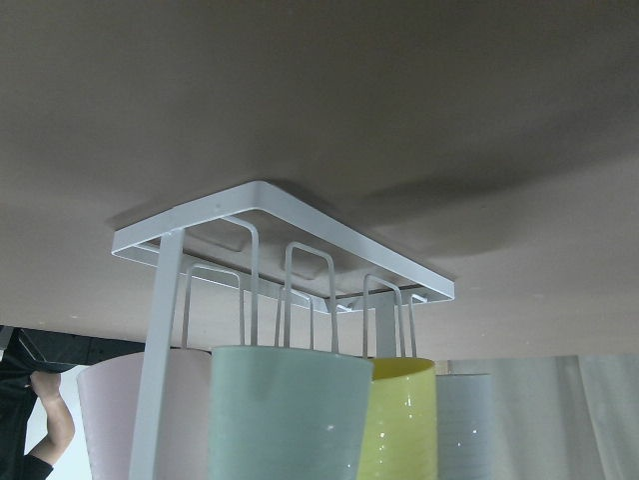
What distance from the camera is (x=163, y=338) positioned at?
0.225 m

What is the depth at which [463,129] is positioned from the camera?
17.5 centimetres

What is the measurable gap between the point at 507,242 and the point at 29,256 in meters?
0.341

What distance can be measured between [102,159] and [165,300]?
0.074 meters

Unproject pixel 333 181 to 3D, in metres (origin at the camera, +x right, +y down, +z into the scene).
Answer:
(0.007, -0.029, 0.218)

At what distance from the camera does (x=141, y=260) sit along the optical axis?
30.3 cm

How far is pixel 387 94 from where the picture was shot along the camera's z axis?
0.513 feet

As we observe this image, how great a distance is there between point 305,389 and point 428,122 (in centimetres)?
11.2

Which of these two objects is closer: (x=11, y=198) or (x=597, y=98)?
(x=597, y=98)

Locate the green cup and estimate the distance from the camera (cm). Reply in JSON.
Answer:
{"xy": [291, 410], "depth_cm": 18.1}

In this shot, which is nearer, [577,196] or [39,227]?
[577,196]

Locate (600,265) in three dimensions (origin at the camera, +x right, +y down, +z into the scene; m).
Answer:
(0.196, 0.016, 0.324)

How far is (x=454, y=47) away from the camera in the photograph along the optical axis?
13.5cm

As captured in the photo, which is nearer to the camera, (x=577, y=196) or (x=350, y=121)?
(x=350, y=121)

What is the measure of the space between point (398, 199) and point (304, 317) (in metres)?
0.335

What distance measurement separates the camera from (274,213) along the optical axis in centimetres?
21.8

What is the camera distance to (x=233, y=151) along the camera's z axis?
0.195 meters

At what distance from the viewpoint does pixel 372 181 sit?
0.216m
